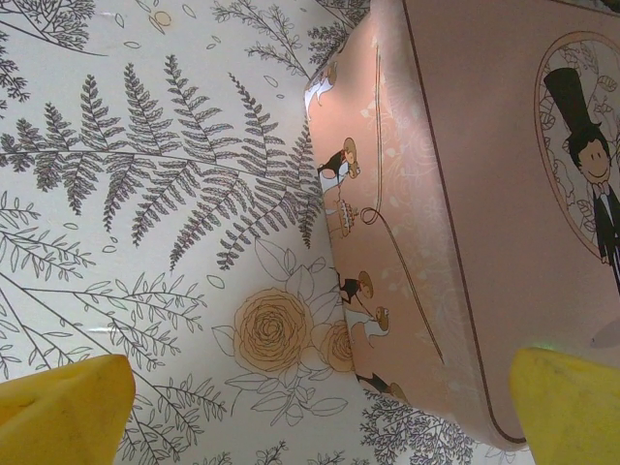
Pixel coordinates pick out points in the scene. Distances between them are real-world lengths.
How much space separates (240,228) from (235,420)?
88mm

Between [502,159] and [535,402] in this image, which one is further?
[502,159]

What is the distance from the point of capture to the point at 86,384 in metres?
0.078

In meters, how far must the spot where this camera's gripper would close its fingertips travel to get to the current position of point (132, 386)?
0.049

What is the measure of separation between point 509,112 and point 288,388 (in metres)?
0.156

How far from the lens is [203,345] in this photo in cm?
16.7

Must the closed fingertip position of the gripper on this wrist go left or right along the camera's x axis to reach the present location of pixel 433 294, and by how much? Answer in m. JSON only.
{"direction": "right", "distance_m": 0.041}

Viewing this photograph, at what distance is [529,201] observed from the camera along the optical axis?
14.6 centimetres

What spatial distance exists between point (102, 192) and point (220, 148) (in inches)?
2.22

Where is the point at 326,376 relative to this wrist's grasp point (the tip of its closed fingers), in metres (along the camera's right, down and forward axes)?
(0.005, 0.038, 0.097)

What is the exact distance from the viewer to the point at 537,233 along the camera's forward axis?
0.146 meters

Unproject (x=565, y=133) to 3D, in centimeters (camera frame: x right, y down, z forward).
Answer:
(11.1, -4.4, 16.4)

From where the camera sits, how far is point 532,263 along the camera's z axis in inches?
5.59

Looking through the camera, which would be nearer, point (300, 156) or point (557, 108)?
point (557, 108)

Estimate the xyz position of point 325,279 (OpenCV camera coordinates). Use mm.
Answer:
(6, 24, 198)

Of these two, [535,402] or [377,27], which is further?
[377,27]

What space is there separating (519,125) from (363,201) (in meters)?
0.070

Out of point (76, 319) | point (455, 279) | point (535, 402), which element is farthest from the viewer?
point (76, 319)

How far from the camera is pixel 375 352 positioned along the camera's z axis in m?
0.177

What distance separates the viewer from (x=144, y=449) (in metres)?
0.151

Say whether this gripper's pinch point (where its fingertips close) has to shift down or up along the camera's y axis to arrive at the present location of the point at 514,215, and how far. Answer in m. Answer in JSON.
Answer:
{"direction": "up", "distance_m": 0.041}

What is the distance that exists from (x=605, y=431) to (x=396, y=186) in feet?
0.326

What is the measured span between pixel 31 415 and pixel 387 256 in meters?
0.125

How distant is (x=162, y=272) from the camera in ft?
0.540

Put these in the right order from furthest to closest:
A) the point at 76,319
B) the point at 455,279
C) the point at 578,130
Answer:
the point at 578,130 → the point at 76,319 → the point at 455,279

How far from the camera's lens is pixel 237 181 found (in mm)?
186

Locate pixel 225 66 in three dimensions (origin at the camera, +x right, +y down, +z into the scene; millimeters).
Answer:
(-45, -86, 193)
